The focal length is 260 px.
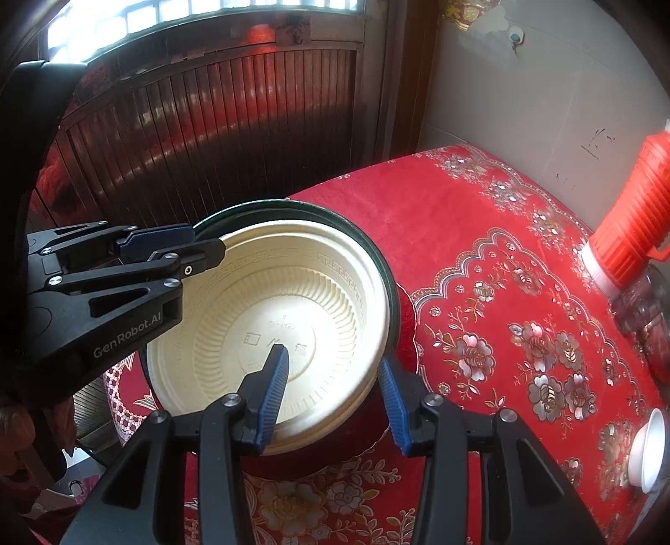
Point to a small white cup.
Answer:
[647, 453]

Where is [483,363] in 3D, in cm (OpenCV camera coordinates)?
(14.0, 7.4, 20.1)

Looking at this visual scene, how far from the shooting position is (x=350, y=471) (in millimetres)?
151

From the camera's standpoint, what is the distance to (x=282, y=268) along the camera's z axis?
0.177 m

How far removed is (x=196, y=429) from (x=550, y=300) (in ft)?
1.218

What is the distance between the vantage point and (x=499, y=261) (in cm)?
27.8

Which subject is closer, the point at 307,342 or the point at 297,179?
the point at 307,342

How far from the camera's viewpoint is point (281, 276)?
179 millimetres

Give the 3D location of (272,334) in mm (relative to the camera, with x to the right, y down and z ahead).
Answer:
(-40, 34, 168)

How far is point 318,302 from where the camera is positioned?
16.9 cm

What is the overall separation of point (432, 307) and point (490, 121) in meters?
0.566

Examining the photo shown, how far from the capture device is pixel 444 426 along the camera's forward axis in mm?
63

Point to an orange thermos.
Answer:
(628, 227)

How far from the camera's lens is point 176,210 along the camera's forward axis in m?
0.437

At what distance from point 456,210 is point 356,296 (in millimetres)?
274

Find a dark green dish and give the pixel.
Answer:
(348, 222)

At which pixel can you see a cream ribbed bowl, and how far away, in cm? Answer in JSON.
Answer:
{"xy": [272, 310], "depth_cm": 17.6}

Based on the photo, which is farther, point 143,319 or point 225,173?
point 225,173

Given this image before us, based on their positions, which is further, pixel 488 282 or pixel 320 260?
pixel 488 282

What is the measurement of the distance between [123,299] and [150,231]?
79mm

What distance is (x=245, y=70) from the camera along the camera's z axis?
0.326m
